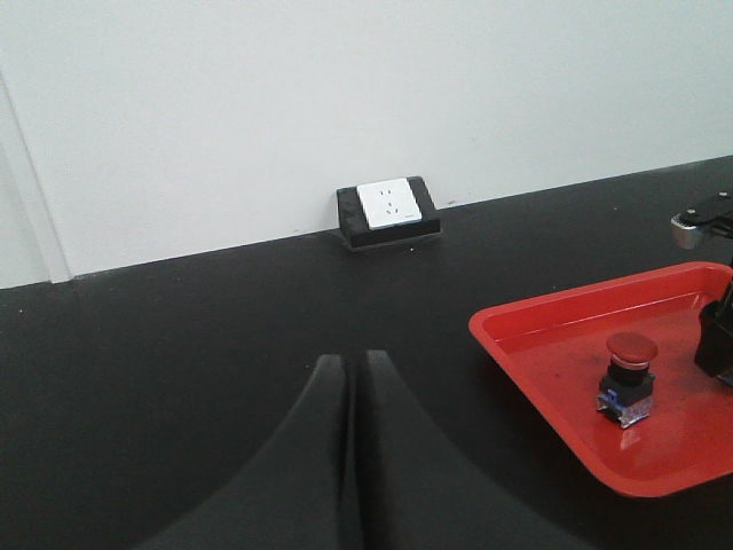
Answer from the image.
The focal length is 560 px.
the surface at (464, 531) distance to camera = 6.1 cm
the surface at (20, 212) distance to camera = 81.7 cm
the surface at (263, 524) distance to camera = 6.2 cm
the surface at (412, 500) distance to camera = 6.8 cm
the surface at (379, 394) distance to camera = 9.7 cm
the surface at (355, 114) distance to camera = 88.3 cm
